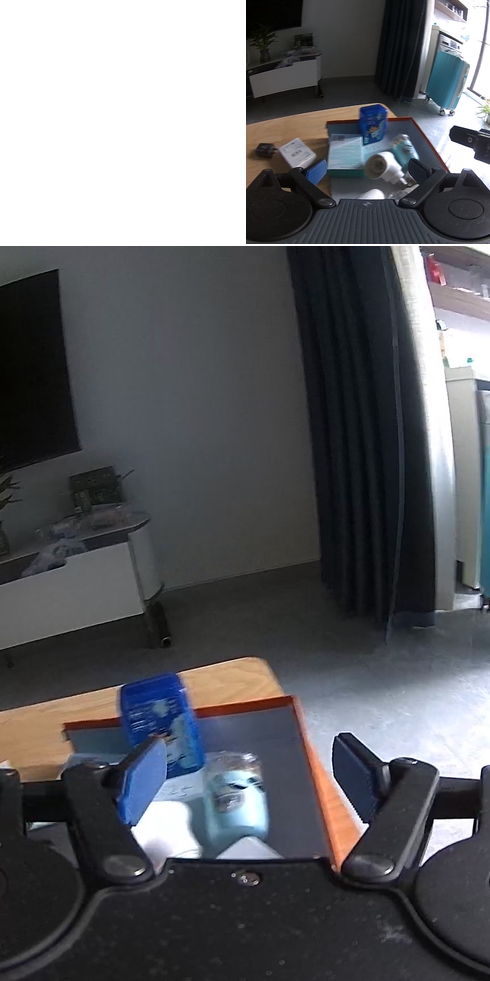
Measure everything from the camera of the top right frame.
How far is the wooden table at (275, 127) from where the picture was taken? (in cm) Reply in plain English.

From the viewpoint of this photo, the wooden table at (275, 127) is 34.8 cm away.

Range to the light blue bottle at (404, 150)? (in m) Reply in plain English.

The camera is separated from the light blue bottle at (404, 150) by 0.269 m.

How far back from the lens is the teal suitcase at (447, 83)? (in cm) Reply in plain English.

The distance from the camera to the teal suitcase at (447, 83) is 111.1 cm.

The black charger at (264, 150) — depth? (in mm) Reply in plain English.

The distance from the camera to the black charger at (264, 150) is 252 mm.

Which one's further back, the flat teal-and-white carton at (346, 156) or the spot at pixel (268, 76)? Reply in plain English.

Between the flat teal-and-white carton at (346, 156) and the spot at pixel (268, 76), the greater distance from the camera belongs to the spot at pixel (268, 76).

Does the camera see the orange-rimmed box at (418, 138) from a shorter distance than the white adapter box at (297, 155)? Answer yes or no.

No

